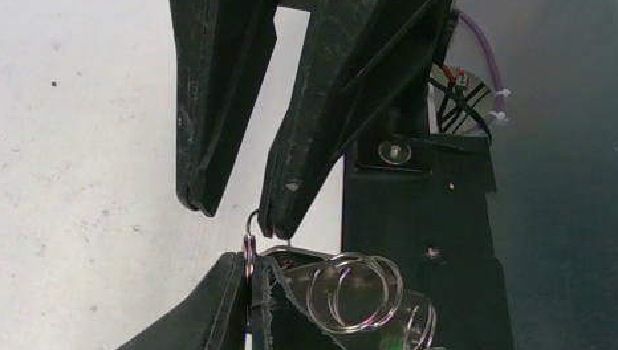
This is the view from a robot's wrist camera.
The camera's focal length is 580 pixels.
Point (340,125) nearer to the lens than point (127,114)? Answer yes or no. yes
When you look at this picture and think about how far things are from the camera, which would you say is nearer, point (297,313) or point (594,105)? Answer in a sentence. Between point (297,313) and point (594,105), the one more in the foreground is point (297,313).
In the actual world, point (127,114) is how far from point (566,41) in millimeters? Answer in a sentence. The segment joining point (127,114) and point (566,41) has a length of 485 mm.
